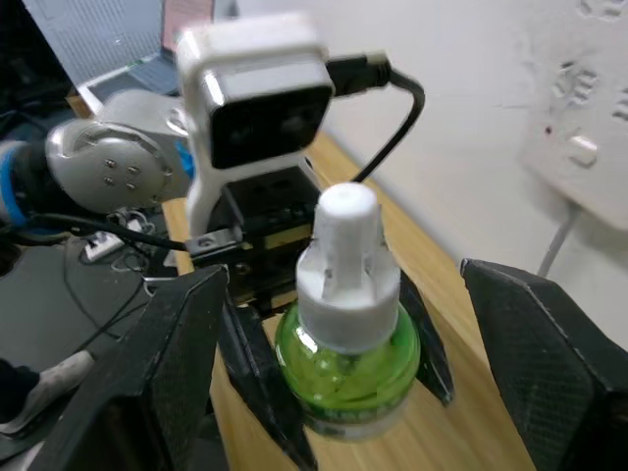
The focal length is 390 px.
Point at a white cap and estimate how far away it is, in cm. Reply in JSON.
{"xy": [347, 270], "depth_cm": 8.8}
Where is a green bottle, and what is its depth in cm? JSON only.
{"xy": [347, 347], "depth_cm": 10.0}
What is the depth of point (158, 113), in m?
0.223
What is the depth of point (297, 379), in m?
0.108
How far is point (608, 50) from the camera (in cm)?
19.5
